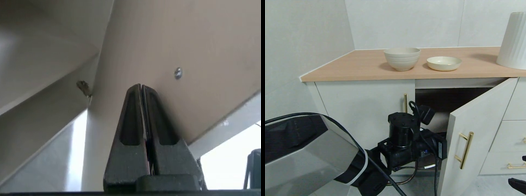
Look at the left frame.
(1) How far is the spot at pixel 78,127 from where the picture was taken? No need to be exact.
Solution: 78 centimetres
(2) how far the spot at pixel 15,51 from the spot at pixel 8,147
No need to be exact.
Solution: 29 centimetres
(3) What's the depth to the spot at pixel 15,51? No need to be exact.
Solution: 40 centimetres
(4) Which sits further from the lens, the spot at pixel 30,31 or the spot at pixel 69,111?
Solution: the spot at pixel 69,111
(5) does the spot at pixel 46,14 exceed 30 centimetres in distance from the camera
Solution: yes
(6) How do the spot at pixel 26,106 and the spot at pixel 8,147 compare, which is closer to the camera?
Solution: the spot at pixel 8,147
